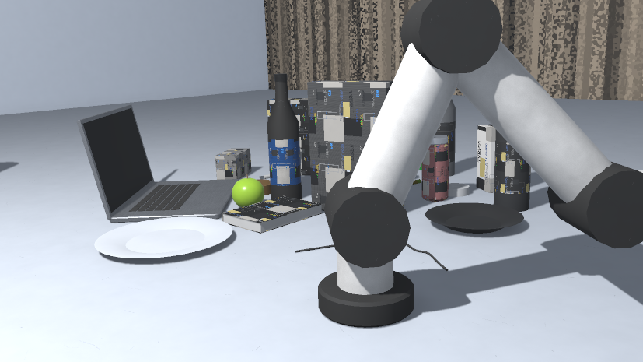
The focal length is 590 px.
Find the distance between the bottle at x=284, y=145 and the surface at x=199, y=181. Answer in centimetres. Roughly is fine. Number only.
35

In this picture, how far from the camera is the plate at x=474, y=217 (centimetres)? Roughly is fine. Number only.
123

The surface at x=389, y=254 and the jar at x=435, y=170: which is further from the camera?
jar at x=435, y=170

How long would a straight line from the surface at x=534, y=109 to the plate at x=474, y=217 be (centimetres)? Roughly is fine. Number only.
52

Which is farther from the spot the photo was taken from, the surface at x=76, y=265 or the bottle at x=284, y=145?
bottle at x=284, y=145

